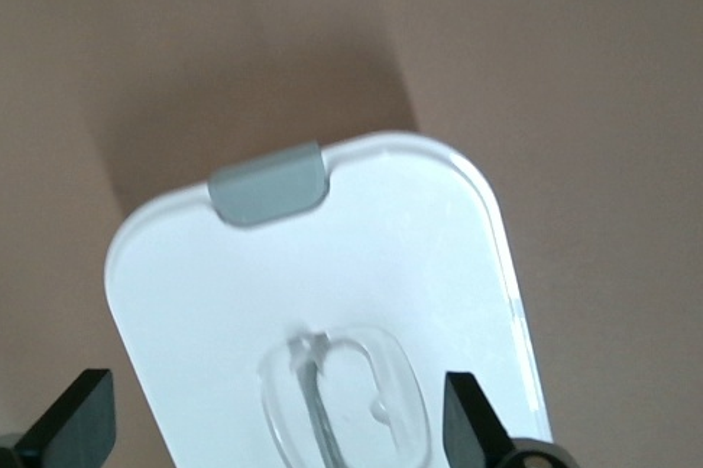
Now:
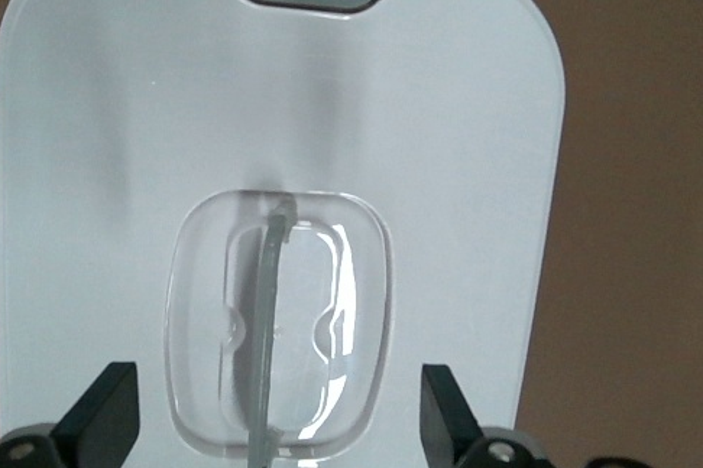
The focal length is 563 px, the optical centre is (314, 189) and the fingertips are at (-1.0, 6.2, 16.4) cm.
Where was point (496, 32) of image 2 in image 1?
[421, 184]
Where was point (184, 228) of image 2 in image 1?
[260, 374]
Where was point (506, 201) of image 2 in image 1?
[474, 292]
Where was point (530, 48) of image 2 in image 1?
[450, 188]
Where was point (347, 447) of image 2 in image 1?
out of view
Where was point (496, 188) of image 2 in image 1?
[462, 286]
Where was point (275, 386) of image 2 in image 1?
[357, 451]
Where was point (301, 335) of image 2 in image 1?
[363, 416]
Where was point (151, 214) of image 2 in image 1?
[235, 373]
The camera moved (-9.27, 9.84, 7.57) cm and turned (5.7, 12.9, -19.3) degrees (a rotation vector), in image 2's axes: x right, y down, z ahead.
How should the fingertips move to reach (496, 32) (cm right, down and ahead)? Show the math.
Match in image 1: (421, 184)
Lens distortion: small
Corrected for the turn = (421, 184) rotated by (-5.7, -12.9, 19.3) degrees = (282, 253)
Shift in y = 253 − 32 = 221 px
Pixels from centre = 253 − 189 = 64 px
Depth = (focal length × move down − pixels from centre × move ahead) / shift = (563 × 9.84 − 64 × 7.57) / 221 = (5539.92 − 484.48) / 221 = 5055.44 / 221 = 22.9 cm
Right of the camera = (x − centre x) × depth / focal length = (496 − 314) × 22.9 / 563 = 7.4 cm
Down from the camera = (y − centre y) × depth / focal length = (32 − 189) × 22.9 / 563 = -6.4 cm
Offset = (right, down, depth) − fingertips = (7.4, -6.4, 22.9) − (-1.0, 6.2, 16.4) = (8.4, -12.6, 6.5) cm
Between the fingers? no
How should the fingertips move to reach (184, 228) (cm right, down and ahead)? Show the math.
Match in image 1: (260, 374)
Lens distortion: small
Corrected for the turn = (260, 374) rotated by (-5.7, -12.9, 19.3) degrees = (49, 397)
Shift in y = 397 − 228 = 169 px
Pixels from centre = 397 − 189 = 208 px
Depth = (focal length × move down − pixels from centre × move ahead) / shift = (563 × 9.84 − 208 × 7.57) / 169 = (5539.92 − 1574.56) / 169 = 3965.36 / 169 = 23.5 cm
Right of the camera = (x − centre x) × depth / focal length = (184 − 314) × 23.5 / 563 = -5.4 cm
Down from the camera = (y − centre y) × depth / focal length = (228 − 189) × 23.5 / 563 = 1.6 cm
Offset = (right, down, depth) − fingertips = (-5.4, 1.6, 23.5) − (-1.0, 6.2, 16.4) = (-4.4, -4.6, 7.1) cm
Between the fingers? no
